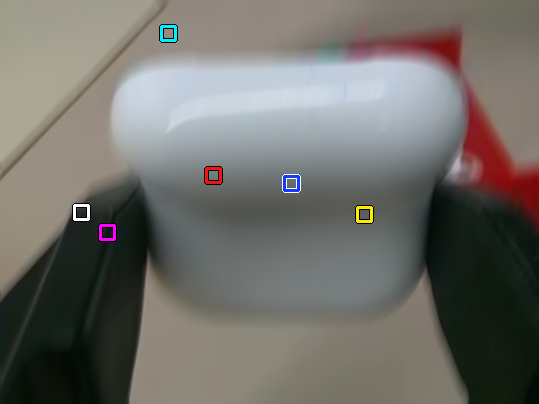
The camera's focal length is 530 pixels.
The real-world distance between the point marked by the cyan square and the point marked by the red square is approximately 17 in.
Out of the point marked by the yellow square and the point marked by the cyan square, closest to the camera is the point marked by the yellow square.
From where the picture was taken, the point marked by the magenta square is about 3 in away.
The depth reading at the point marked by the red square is 3 in.
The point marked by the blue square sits 3 in from the camera.
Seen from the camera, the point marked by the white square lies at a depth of 3 in.
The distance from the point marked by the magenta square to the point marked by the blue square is 1 in.
